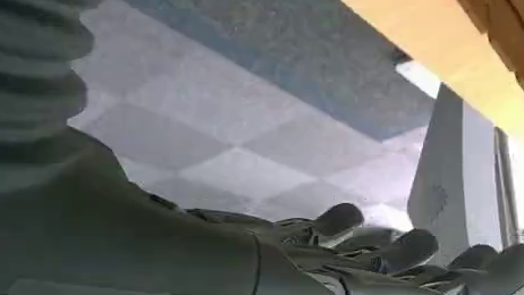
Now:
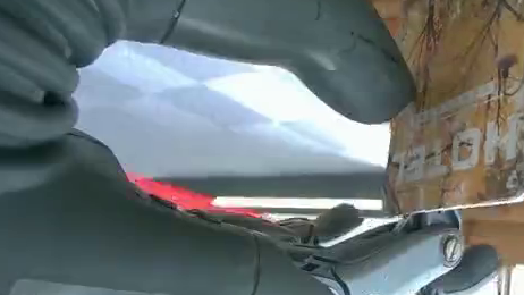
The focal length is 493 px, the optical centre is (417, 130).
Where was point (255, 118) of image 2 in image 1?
[236, 200]
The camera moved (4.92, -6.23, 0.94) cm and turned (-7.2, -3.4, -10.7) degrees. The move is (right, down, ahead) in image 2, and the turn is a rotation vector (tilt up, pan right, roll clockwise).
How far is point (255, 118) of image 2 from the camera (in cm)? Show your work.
Match in image 1: (236, 200)
Lens distortion: small
Without the rotation = (236, 200) rotated by (7.2, 3.4, 10.7) degrees = (265, 106)
Parallax in y = 106 - 118 = -12 px
Pixels from centre = 106 - 130 = -24 px
Depth = (focal length * move down - pixels from centre * move ahead) / parallax = (493 * (-6.23) - (-24) * 0.94) / (-12) = (-3071.39 - (-22.56)) / (-12) = -3048.83 / (-12) = 254.1 cm
